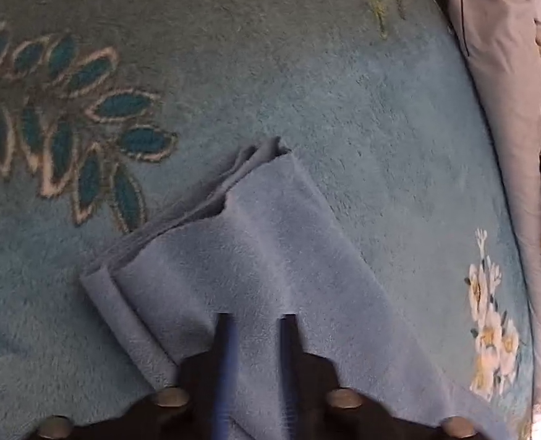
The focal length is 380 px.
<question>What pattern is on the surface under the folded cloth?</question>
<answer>Flowers and leaves</answer>
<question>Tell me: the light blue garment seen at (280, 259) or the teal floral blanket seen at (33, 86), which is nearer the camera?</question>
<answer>teal floral blanket</answer>
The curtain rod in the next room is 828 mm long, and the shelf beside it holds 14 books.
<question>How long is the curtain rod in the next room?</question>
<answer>The curtain rod is 828 mm long.</answer>
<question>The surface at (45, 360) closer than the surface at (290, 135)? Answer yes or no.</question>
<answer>yes</answer>
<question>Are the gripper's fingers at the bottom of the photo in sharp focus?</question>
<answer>No, the gripper's fingers look dark and blurry.</answer>
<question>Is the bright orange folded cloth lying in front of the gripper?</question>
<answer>The folded cloth is blue-grey, not orange.</answer>
